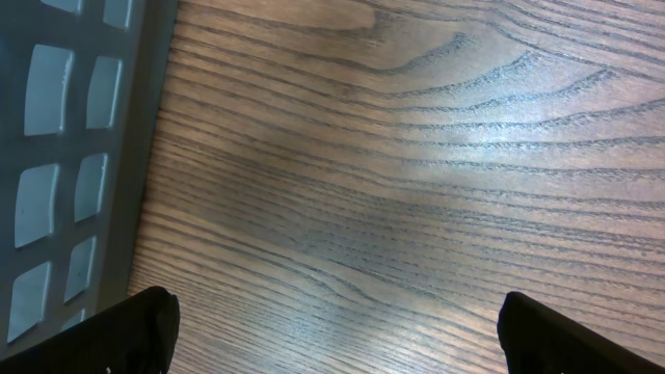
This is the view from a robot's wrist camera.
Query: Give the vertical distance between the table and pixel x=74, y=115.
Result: 0.066 metres
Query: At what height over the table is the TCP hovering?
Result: 0.077 metres
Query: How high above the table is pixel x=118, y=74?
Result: 0.048 metres
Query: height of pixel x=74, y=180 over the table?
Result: 0.063 metres
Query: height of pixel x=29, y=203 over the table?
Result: 0.079 metres
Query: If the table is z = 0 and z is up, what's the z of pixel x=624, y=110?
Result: 0.000 metres
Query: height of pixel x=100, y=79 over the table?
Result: 0.056 metres
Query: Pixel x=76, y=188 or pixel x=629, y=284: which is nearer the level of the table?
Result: Pixel x=629, y=284
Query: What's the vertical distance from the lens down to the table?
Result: 0.163 metres
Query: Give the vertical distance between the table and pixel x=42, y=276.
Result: 0.072 metres
